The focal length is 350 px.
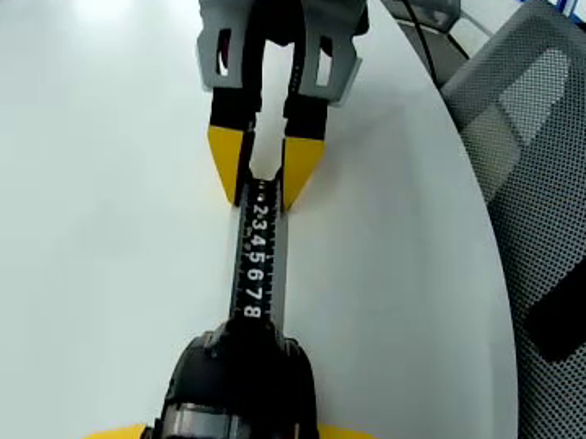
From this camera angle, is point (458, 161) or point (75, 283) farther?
point (458, 161)

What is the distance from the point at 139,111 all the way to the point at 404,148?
220 mm

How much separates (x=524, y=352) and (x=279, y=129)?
0.250 meters

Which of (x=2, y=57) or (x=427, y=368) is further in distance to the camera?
(x=2, y=57)

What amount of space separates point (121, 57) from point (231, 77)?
0.759 ft

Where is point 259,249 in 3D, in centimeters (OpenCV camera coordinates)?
(-1.9, 1.7, 19.2)

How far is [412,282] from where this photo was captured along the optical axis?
0.201 m

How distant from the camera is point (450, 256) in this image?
0.215 metres

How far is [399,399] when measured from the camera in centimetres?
16.1

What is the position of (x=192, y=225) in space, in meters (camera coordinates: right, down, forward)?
(-0.061, 0.003, 0.205)

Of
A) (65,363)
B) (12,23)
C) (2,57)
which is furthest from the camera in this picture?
(12,23)

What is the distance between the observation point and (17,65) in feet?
1.079

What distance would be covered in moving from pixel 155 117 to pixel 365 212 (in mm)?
180

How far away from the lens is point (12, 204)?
0.201m

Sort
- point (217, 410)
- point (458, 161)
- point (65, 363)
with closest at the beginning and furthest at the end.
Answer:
point (217, 410)
point (65, 363)
point (458, 161)

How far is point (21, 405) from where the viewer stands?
0.416ft

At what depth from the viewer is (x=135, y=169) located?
22.6 centimetres

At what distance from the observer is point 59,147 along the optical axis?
237 mm

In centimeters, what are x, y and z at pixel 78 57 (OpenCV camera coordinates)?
(-24.4, -20.9, 32.6)

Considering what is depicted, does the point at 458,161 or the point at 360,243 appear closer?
the point at 360,243

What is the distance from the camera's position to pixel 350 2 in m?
0.151

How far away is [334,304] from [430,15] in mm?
1899

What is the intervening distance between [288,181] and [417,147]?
133 mm
